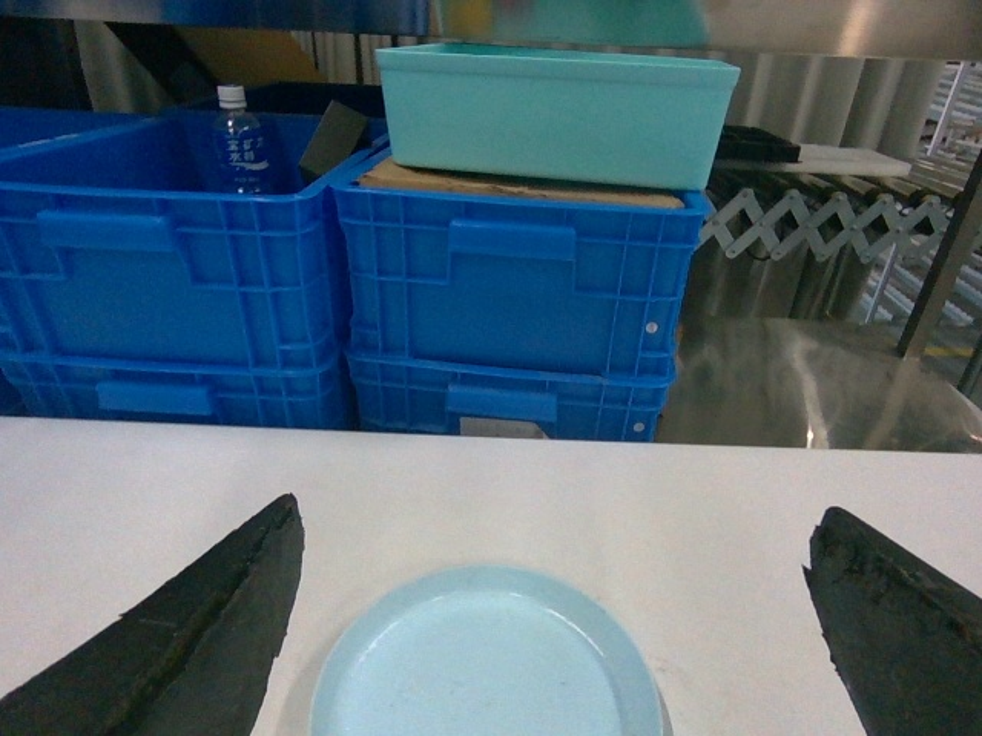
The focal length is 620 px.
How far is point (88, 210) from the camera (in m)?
0.48
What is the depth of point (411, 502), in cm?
48.9
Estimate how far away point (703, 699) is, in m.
0.35
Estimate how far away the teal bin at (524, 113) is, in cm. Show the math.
Physical span ≈ 30.1 cm
Endpoints: (384, 105), (722, 126)
Apparent span = √((722 − 384)² + (126 − 105)²) = 339 px
Distance = focal length × physical span ÷ apparent span = 620 × 30.1 ÷ 339 = 55.1 cm
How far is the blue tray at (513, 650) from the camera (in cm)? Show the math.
Physical span ≈ 18.1 cm
Endpoints: (332, 650), (637, 650)
Apparent span = 637 − 332 = 305 px
Distance = focal length × physical span ÷ apparent span = 620 × 18.1 ÷ 305 = 36.8 cm
